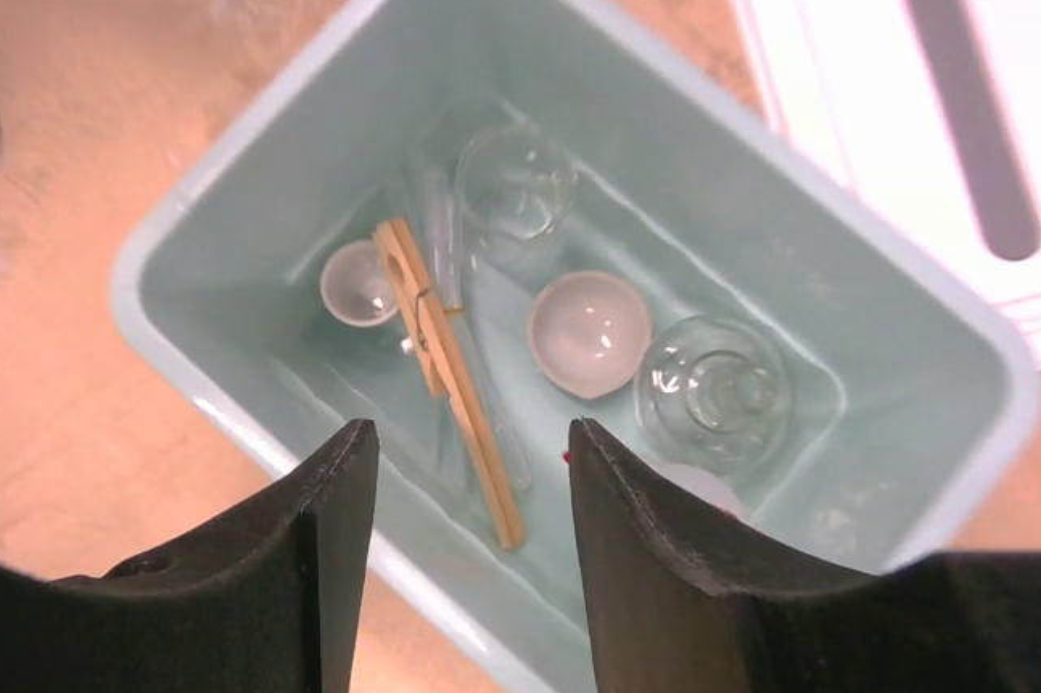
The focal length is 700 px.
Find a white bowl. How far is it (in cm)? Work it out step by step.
Location: (588, 320)
Edge pixels: (545, 287), (633, 375)
Apparent size = sqrt((633 - 545)^2 + (375 - 287)^2) = 124 px
Real size ≈ 6.6 cm
Depth = focal length * real size / apparent size = 700 * 6.6 / 124 = 37.3 cm
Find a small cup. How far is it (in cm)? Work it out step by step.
Location: (354, 285)
Edge pixels: (340, 249), (369, 327)
Apparent size = sqrt((369 - 340)^2 + (327 - 249)^2) = 83 px
Real size ≈ 4.3 cm
Depth = focal length * real size / apparent size = 700 * 4.3 / 83 = 36.3 cm
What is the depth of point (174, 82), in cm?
41.4
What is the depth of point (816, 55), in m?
0.399
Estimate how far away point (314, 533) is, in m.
0.091
